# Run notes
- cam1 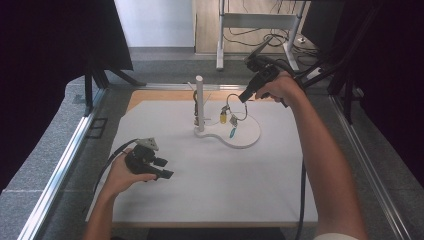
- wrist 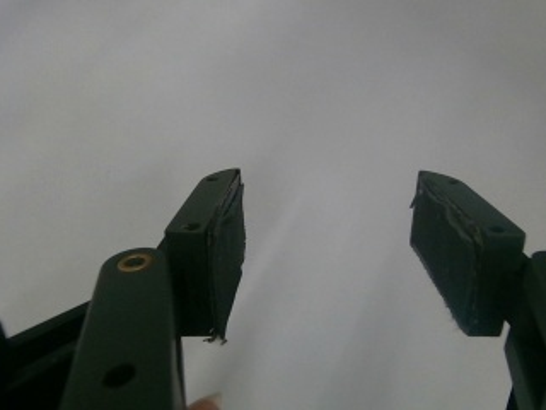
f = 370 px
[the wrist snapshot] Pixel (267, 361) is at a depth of 161 millimetres.
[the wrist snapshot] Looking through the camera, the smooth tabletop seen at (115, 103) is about 187 millimetres away.
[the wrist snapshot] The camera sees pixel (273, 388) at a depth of 158 millimetres.
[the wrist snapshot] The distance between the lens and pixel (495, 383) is 174 millimetres.
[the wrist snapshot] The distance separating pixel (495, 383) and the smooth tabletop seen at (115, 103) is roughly 233 millimetres.
